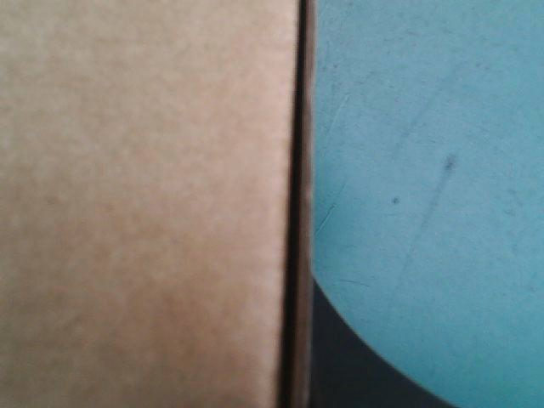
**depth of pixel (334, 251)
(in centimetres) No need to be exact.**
25 cm

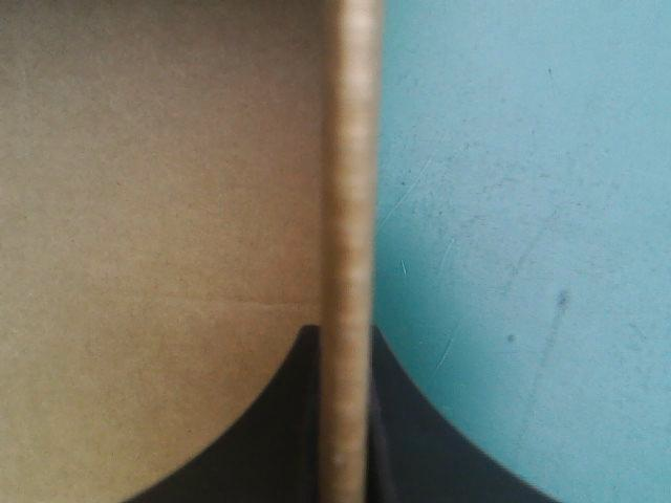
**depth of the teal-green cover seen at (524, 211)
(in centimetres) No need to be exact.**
32 cm

